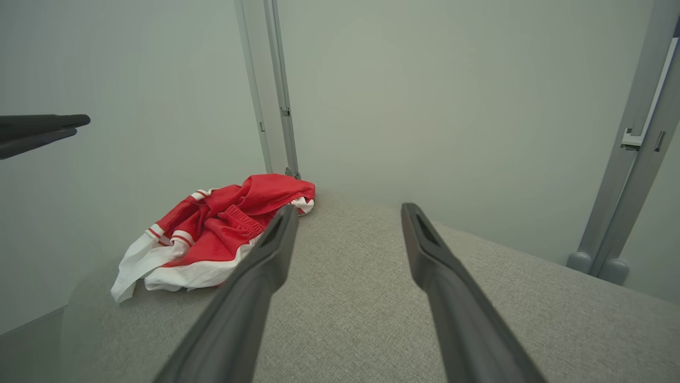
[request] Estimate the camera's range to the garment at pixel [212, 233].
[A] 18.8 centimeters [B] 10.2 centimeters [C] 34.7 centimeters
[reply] C
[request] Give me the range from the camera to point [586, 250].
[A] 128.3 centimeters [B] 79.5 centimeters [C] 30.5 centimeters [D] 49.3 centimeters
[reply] D
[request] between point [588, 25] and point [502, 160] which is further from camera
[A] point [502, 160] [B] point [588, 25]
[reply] A
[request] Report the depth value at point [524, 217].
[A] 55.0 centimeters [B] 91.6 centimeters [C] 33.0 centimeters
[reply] A
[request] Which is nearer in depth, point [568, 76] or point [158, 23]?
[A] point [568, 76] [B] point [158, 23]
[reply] A
